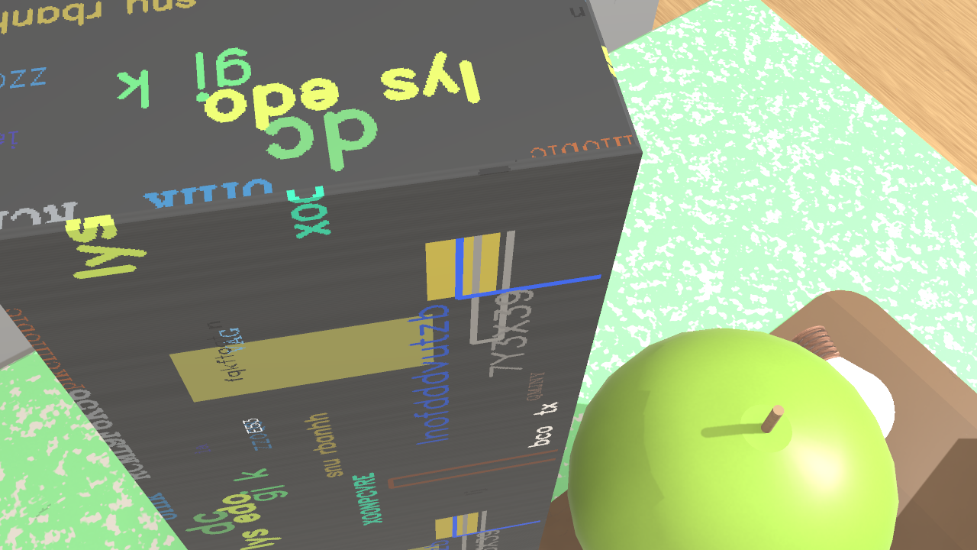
**Question:** i need the depth for point (x=601, y=461)
In millimetres, please.
**Answer:** Estimated at 243 millimeters.

**Question:** Give me the range from the camera to point (x=379, y=236). In millimetres, please.
**Answer:** Its depth is about 117 millimeters.

**Question:** Give an estimate of the distance between point (x=379, y=236) and point (x=595, y=7). In millimetres, please.
**Answer:** Somewhere around 373 millimeters.

**Question:** Checking: how far is point (x=20, y=237) from my camera right now? In millimetres, please.
**Answer:** About 105 millimeters from the camera.

**Question:** What's the distance to point (x=127, y=457) from the camera position? In millimetres, please.
**Answer:** Roughly 155 millimeters from the viewpoint.

